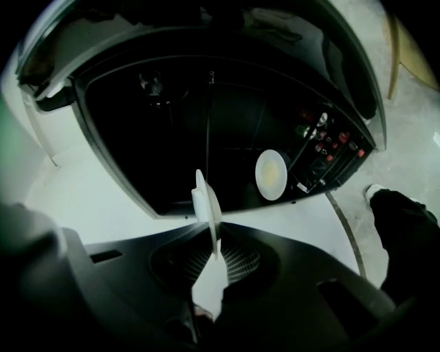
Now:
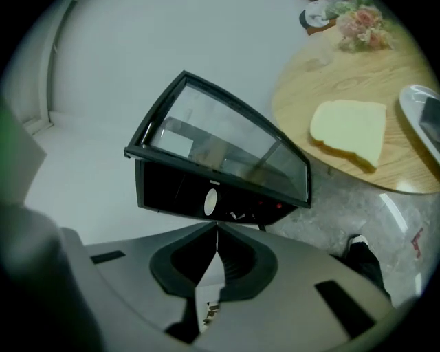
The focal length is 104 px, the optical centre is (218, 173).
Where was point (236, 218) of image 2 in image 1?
[307, 190]
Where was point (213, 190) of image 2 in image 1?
[268, 153]
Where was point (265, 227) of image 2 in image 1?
[331, 193]
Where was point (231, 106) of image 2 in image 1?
out of view
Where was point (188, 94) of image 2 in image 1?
out of view
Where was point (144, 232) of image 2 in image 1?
hidden
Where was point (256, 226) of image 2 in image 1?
[324, 194]
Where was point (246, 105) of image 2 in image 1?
out of view
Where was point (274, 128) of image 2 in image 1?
out of view
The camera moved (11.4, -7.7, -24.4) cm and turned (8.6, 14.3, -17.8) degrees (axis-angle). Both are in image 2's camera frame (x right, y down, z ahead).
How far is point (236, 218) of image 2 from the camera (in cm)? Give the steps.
Same point in image 1: (307, 190)
Lens distortion: too large to triangulate
Depth by eye ≈ 64.6 cm
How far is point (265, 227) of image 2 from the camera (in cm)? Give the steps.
Same point in image 1: (331, 193)
Lens distortion: too large to triangulate
Depth by eye ≈ 88.0 cm
